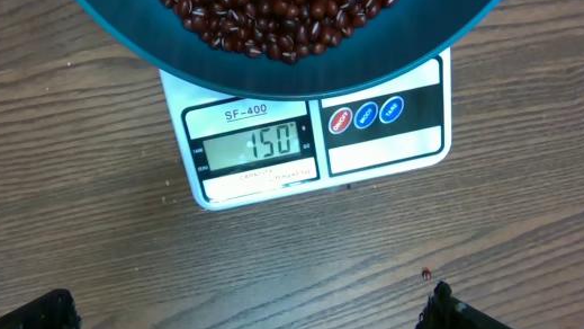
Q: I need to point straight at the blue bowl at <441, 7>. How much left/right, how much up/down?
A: 68 millimetres right; 71 millimetres up
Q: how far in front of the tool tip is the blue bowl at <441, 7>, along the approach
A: 77 millimetres
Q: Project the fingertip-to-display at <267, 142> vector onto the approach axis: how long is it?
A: 123 millimetres
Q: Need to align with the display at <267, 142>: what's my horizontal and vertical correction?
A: 6 millimetres right; 2 millimetres up
